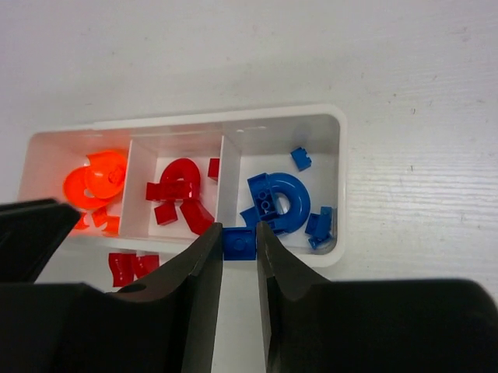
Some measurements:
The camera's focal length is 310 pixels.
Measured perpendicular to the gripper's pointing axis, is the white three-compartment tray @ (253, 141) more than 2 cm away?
yes
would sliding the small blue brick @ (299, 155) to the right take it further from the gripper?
yes
